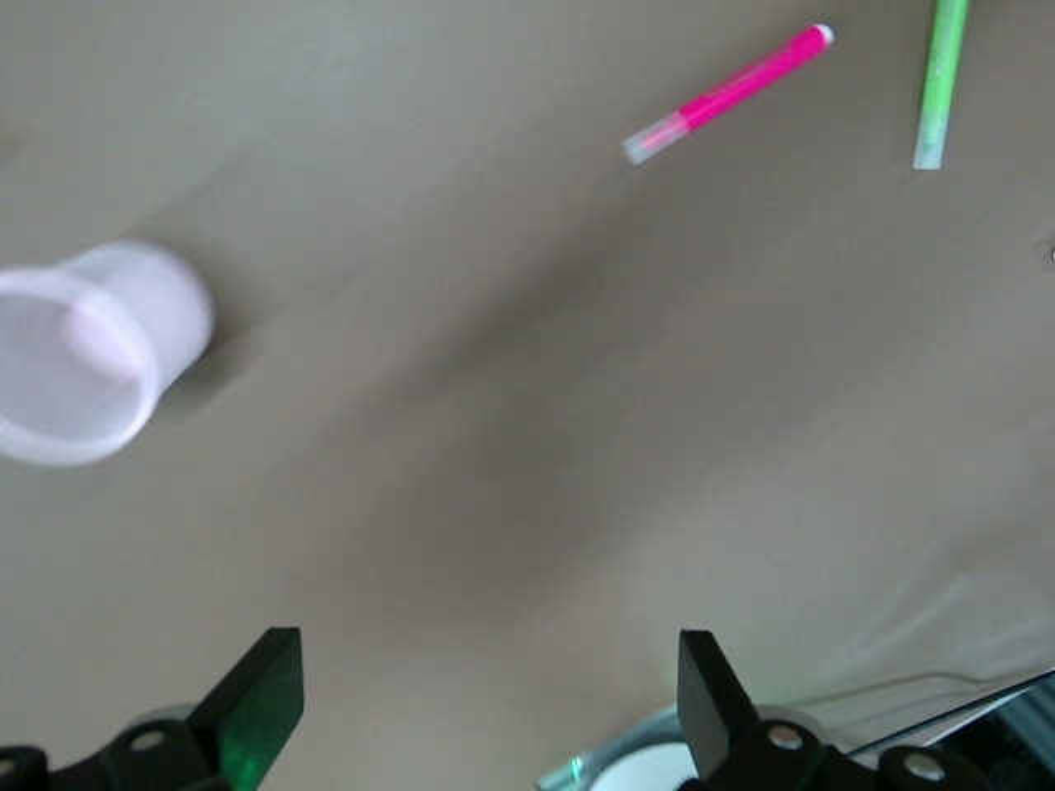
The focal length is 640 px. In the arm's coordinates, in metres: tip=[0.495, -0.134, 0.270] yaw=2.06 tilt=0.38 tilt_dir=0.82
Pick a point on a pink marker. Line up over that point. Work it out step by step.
Pink marker: at (724, 91)
Going straight down, the gripper lands at: (459, 321)
Offset right in the image ≈ 0.163 m
Offset up in the image ≈ 0.129 m
Image right, in the arm's axes = (cos(yaw), sin(yaw)) = (cos(2.06), sin(2.06)) = (-0.470, 0.883)
Image up, in the arm's axes = (-sin(yaw), cos(yaw)) = (-0.883, -0.470)
Move = offset right × image right + offset up × image up = 0.163 × (-0.470, 0.883) + 0.129 × (-0.883, -0.470) = (-0.191, 0.083) m
Goal = tip + move = (0.495, -0.134) + (-0.191, 0.083) = (0.304, -0.051) m
Length of the move = √((-0.191)² + 0.083²) = 0.208 m
Already lined up (within 0.02 m)? 0.208 ≥ 0.02, so no
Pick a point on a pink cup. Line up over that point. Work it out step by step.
Pink cup: at (81, 353)
Going straight down, the gripper lands at: (459, 321)
Offset right in the image ≈ -0.221 m
Offset up in the image ≈ -0.002 m
Image right, in the arm's axes = (cos(yaw), sin(yaw)) = (cos(2.06), sin(2.06)) = (-0.470, 0.883)
Image up, in the arm's axes = (-sin(yaw), cos(yaw)) = (-0.883, -0.470)
Move = offset right × image right + offset up × image up = -0.221 × (-0.470, 0.883) + (-0.002) × (-0.883, -0.470) = (0.106, -0.194) m
Goal = tip + move = (0.495, -0.134) + (0.106, -0.194) = (0.601, -0.328) m
Length of the move = √(0.106² + (-0.194)²) = 0.221 m
Already lined up (within 0.02 m)? 0.221 ≥ 0.02, so no
